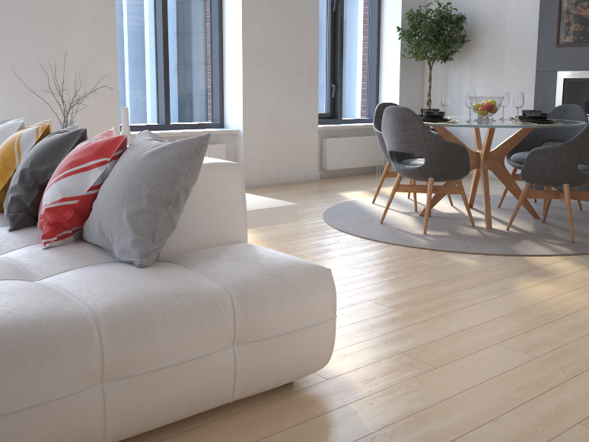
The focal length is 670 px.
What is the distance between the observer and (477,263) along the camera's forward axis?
393 centimetres

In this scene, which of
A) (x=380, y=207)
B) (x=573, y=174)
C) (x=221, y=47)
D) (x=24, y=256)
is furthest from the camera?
(x=221, y=47)

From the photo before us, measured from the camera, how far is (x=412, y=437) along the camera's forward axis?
1976mm

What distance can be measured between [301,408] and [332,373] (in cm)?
29

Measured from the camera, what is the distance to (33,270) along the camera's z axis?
2.22 meters

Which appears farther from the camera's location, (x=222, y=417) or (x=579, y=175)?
(x=579, y=175)

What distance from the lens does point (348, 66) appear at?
8150 millimetres

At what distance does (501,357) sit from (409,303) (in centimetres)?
70

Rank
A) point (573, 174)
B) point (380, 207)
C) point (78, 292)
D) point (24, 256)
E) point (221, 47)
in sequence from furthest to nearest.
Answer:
point (221, 47) > point (380, 207) > point (573, 174) > point (24, 256) > point (78, 292)

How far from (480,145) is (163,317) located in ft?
13.2

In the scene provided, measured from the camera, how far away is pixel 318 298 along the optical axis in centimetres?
223

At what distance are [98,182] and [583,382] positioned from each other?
73.0 inches

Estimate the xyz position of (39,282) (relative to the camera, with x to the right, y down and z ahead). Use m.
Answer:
(-0.78, 0.19, 2.10)

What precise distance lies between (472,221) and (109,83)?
128 inches

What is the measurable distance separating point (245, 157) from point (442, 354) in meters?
4.52

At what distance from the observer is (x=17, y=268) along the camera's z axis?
7.31 ft

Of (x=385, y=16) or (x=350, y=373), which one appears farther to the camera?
(x=385, y=16)

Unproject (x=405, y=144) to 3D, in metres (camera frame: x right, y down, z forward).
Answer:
(0.78, -0.54, 4.69)

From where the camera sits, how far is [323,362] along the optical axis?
231cm

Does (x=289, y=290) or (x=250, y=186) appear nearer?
(x=289, y=290)

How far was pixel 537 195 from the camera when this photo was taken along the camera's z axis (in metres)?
4.73

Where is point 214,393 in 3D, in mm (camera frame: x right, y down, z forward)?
(-236, 514, 2036)

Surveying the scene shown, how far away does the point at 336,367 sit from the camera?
247cm
